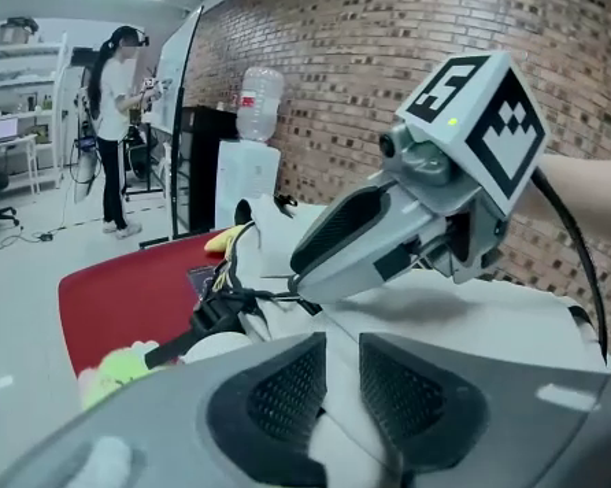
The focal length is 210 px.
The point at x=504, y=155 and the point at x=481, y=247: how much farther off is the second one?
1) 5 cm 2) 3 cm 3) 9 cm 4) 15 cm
2
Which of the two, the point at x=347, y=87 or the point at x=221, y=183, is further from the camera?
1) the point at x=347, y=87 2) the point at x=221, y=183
2
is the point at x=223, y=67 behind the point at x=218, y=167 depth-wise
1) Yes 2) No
1
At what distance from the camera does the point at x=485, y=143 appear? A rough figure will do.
7 cm
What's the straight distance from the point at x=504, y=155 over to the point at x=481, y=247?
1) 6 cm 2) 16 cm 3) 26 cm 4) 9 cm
1
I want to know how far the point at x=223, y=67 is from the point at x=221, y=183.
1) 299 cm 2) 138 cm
2
